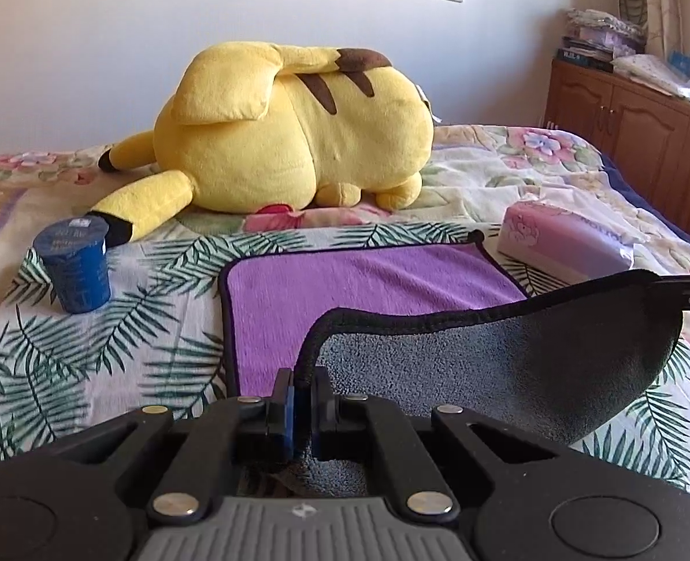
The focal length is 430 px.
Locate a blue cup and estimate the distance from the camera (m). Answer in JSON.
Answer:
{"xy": [75, 262], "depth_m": 0.284}

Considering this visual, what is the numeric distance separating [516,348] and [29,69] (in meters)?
1.661

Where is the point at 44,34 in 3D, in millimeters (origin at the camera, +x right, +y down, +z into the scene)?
(-1005, -851, 1024)

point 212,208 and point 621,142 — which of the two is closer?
point 212,208

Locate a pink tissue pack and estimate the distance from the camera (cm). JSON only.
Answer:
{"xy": [562, 248], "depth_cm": 40.8}

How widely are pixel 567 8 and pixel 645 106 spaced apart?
63.3 cm

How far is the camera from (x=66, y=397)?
0.238m

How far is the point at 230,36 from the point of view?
48.94 inches

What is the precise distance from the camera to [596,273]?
0.391 m

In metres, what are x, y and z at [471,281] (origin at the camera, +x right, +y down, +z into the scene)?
(0.120, 0.001, 0.397)

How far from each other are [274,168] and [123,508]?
0.472 m

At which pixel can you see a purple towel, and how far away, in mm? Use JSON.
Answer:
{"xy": [360, 294], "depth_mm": 363}

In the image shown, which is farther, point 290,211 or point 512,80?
point 512,80

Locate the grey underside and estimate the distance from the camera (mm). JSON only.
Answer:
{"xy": [504, 364], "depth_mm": 184}

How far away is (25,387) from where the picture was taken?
23.6 centimetres

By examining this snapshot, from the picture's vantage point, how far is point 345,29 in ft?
4.331

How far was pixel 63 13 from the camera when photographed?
1.006 metres

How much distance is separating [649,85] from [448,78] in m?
0.785

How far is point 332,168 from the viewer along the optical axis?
53.3 cm

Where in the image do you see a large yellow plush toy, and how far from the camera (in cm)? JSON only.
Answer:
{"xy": [296, 132], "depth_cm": 50.1}

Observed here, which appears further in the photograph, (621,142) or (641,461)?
(621,142)

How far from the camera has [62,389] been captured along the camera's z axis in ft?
0.798
